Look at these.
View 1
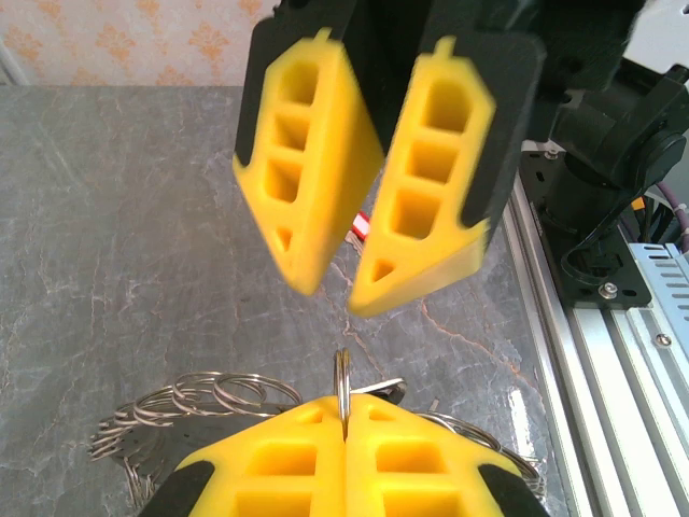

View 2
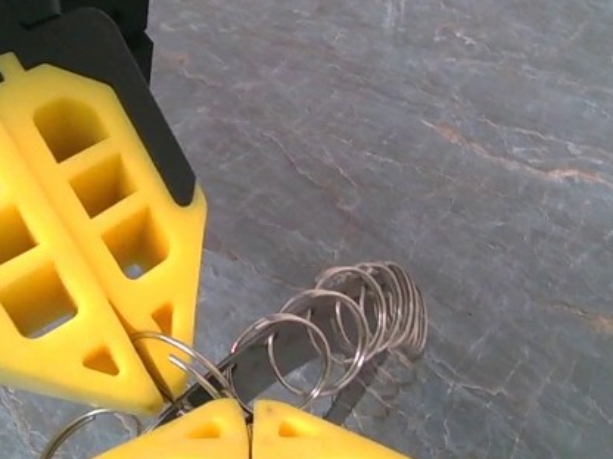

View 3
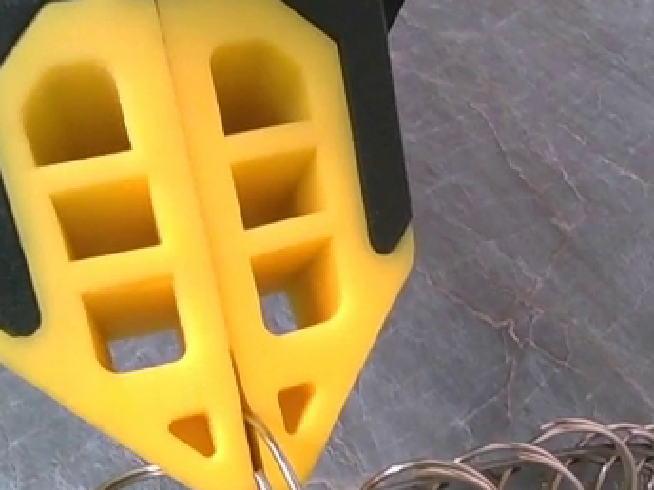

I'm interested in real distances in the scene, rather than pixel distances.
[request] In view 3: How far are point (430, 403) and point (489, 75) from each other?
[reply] Approximately 0.216m
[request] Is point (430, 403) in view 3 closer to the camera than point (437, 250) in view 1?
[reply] No
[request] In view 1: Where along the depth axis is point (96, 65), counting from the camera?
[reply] Approximately 0.648m
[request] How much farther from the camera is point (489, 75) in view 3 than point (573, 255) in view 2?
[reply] 0.086m
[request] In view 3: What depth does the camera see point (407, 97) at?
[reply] Approximately 0.419m
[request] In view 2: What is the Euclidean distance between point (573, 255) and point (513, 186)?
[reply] Approximately 0.060m
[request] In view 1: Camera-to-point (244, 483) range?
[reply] Approximately 0.060m
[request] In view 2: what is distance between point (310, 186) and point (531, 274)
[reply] Approximately 0.145m
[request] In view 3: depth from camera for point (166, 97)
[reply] Approximately 0.084m
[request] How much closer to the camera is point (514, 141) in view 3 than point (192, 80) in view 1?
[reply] 0.259m
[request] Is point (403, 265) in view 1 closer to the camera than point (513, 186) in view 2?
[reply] Yes
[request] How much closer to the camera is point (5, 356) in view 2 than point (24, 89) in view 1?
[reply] 0.512m
